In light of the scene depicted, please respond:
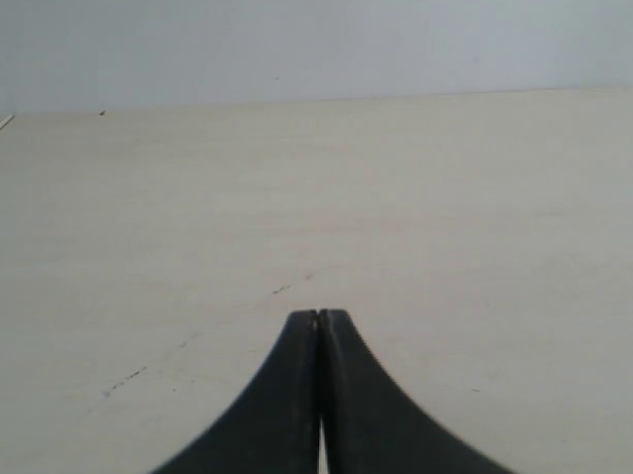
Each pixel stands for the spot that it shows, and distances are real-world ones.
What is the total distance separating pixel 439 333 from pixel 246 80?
16.96 inches

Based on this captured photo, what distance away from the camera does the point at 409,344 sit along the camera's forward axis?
0.344 meters

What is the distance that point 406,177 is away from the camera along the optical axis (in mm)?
510

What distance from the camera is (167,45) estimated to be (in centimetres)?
60.8

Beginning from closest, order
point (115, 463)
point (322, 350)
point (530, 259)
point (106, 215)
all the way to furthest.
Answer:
point (322, 350), point (115, 463), point (530, 259), point (106, 215)

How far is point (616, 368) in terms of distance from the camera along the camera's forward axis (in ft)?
1.060

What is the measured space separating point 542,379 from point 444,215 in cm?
17.4

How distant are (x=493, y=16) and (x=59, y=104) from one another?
1.812 ft

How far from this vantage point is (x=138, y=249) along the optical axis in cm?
43.1

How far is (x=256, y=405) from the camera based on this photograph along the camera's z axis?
3.09 inches

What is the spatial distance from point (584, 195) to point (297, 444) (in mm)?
481

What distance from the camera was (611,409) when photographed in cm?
30.2

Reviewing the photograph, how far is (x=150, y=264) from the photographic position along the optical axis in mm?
416

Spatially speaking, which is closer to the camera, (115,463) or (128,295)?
(115,463)

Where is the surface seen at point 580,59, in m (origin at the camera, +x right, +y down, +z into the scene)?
(0.338, -0.228, 0.651)

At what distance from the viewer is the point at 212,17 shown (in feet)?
1.936

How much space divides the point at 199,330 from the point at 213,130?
1.036ft

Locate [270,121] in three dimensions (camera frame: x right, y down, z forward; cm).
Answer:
(-5.6, -14.3, 62.2)

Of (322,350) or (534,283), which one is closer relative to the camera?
(322,350)

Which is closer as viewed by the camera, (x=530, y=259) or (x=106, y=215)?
(x=530, y=259)

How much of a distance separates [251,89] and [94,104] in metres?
0.202

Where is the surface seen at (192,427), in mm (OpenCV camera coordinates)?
(-72, 110, 302)

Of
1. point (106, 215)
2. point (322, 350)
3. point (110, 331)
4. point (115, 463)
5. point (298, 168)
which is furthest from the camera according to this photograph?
point (298, 168)
